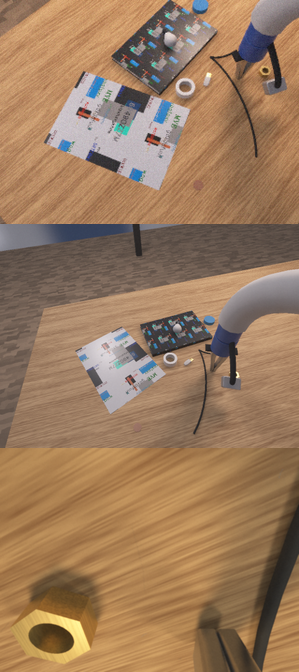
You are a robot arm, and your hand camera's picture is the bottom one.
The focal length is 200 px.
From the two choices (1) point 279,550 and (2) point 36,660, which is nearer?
(1) point 279,550

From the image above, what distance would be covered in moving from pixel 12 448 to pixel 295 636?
133mm

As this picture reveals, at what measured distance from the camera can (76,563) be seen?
7.4 cm

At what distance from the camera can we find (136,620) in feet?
0.289

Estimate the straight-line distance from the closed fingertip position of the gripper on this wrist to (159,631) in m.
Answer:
0.024

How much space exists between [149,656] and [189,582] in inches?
1.88

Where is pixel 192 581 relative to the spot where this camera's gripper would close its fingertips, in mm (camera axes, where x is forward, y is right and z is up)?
(-9, -11, 29)

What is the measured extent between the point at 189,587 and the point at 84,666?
71mm

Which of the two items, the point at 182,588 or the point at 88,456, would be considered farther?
the point at 182,588

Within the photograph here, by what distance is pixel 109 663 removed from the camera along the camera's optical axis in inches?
4.03

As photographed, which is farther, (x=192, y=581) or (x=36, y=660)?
(x=36, y=660)

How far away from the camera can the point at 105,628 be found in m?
0.090

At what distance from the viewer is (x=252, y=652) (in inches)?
3.91

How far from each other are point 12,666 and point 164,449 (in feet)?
0.406

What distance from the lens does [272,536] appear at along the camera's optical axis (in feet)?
0.228

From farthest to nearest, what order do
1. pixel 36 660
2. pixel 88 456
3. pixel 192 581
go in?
pixel 36 660, pixel 192 581, pixel 88 456

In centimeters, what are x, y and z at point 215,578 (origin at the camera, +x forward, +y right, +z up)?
(7.8, 2.6, -0.7)

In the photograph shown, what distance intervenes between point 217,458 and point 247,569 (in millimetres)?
42

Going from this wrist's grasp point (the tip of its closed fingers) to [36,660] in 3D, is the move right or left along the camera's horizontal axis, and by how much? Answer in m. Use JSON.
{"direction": "left", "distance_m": 0.086}

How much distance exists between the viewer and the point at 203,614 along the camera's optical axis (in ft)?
0.285

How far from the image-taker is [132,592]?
0.081 meters

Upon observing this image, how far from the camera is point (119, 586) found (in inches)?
3.12

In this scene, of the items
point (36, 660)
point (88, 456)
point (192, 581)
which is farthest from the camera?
point (36, 660)

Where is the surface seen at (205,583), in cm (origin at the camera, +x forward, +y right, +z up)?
(7.9, 2.2, -0.9)

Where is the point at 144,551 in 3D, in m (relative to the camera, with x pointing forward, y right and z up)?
(0.072, -0.002, 0.003)

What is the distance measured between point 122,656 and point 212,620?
49 millimetres
